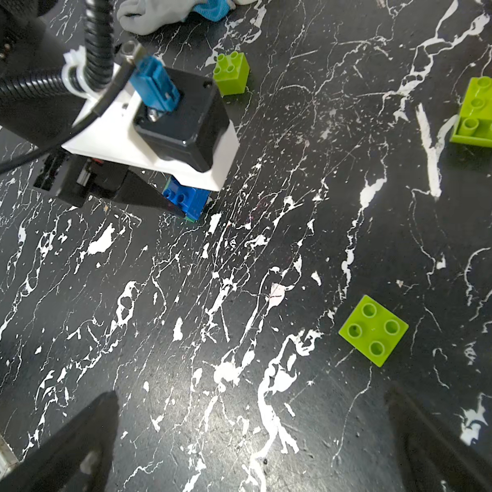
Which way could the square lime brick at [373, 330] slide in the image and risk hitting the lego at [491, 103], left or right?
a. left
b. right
b.
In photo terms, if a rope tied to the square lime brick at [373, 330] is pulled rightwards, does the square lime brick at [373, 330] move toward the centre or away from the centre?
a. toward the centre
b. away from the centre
b.
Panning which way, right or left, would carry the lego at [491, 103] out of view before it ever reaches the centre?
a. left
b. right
a.
